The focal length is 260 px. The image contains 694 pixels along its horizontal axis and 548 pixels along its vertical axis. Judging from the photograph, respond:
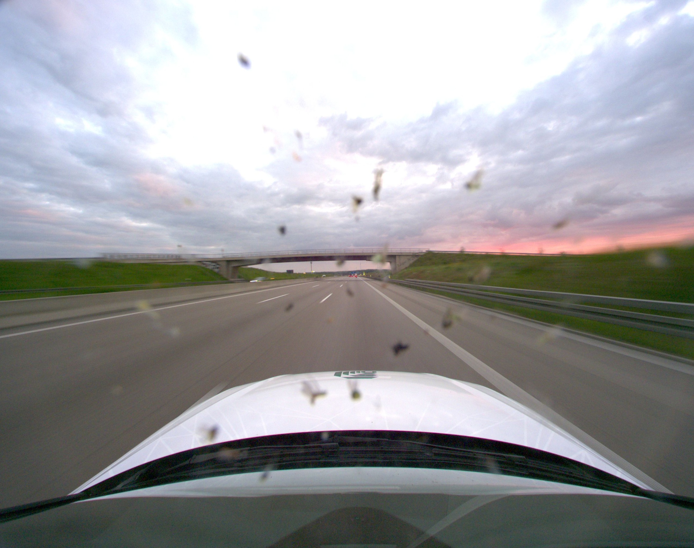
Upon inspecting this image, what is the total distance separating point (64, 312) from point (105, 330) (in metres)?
3.57

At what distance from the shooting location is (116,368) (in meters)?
4.34

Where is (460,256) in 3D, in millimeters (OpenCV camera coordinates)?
(25945, -3793, 61896)

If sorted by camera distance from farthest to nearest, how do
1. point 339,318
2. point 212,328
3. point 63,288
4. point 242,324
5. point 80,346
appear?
1. point 63,288
2. point 339,318
3. point 242,324
4. point 212,328
5. point 80,346

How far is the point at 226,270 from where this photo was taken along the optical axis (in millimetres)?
67201

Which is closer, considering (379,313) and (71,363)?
(71,363)

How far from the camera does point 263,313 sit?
34.1 ft

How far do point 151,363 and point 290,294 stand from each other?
15.4m

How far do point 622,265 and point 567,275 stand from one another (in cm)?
212

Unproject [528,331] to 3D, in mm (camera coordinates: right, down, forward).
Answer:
(4476, 1485, 6564)

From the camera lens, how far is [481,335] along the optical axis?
20.5 feet

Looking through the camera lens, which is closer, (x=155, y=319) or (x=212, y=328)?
(x=212, y=328)

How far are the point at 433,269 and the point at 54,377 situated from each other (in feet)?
119

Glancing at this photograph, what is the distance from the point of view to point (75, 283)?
101 feet

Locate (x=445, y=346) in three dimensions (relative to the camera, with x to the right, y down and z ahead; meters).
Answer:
(1.97, 1.53, 5.45)

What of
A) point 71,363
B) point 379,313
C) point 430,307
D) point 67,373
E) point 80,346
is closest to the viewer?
point 67,373

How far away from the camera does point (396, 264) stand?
66584mm

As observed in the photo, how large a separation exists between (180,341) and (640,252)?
17.4 metres

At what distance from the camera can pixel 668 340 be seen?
20.0 ft

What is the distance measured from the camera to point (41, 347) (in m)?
5.62

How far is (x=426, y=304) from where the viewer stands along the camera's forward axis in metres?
12.7

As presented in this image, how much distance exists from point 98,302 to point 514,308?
16219 mm

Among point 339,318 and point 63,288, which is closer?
point 339,318
